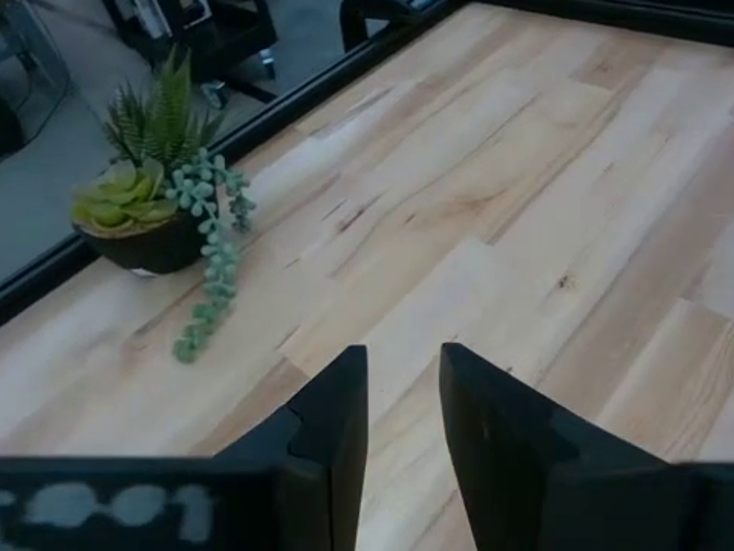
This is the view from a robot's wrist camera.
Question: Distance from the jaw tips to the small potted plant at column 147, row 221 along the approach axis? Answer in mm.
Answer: ~217 millimeters

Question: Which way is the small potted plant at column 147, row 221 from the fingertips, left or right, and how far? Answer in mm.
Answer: left: 150 millimeters

